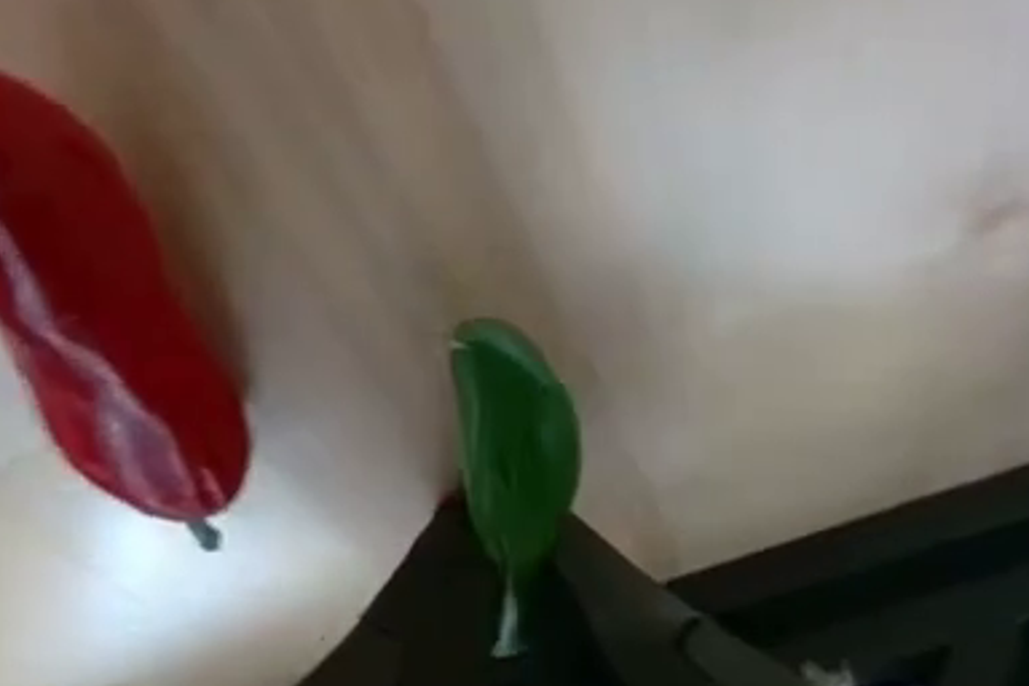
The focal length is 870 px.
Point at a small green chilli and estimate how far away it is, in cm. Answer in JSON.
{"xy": [510, 456], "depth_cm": 8.5}
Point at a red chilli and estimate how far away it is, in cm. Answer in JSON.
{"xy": [62, 285], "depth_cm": 6.2}
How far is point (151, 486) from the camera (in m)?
0.07
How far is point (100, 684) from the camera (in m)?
0.12
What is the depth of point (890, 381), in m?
0.09
